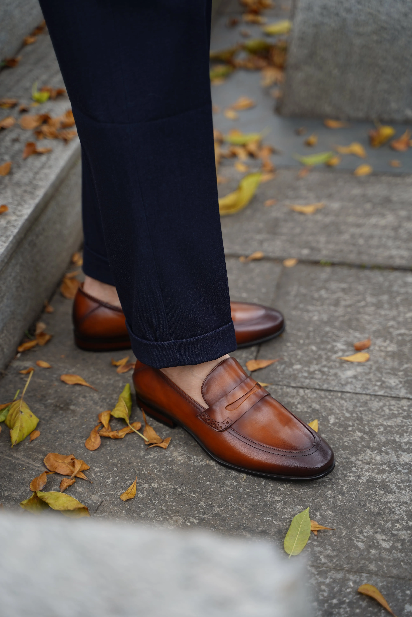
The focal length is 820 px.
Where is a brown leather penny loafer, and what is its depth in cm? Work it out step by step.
Pixel: (115, 335)
Edges: (73, 322), (284, 324)
Apparent size = sqrt((284 - 73)**2 + (324 - 322)**2) = 211 px
True size ~ 29.0 cm
Depth = focal length * true size / apparent size = 820 * 29.0 / 211 = 112.7 cm
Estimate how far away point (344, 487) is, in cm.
93.5
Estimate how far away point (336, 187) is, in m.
1.515
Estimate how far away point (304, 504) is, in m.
0.917
